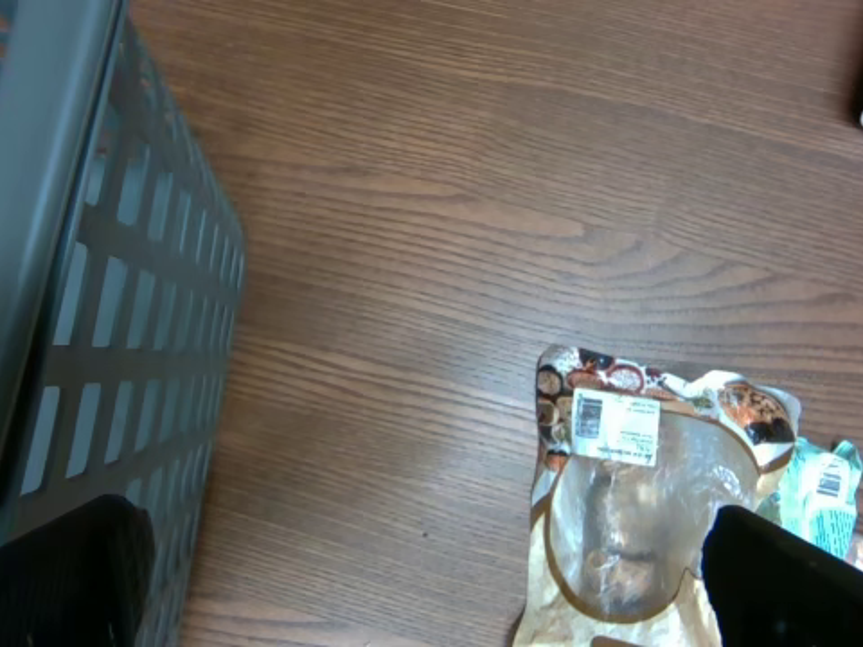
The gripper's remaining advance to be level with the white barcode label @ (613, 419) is 8in.
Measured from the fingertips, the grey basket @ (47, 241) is 3in away.
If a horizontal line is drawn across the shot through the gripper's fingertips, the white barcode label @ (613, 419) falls above it.
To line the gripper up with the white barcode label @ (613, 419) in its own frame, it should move 4in right and 5in down.
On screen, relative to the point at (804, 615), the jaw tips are higher.
